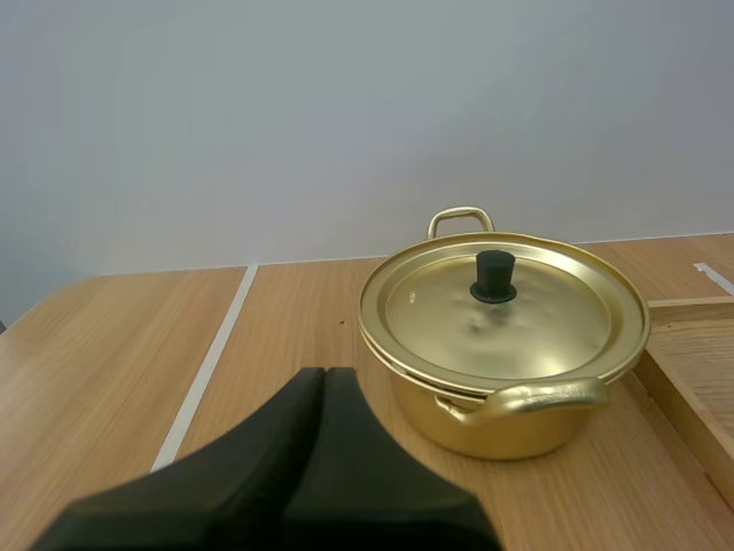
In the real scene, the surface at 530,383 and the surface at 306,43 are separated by 331 mm, point to point.
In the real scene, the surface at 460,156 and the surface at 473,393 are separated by 285 mm, point to point.
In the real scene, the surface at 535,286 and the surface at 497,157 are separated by 198 mm, point to point.
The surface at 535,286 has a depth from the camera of 275 mm.
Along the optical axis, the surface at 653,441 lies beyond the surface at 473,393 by 53 mm.
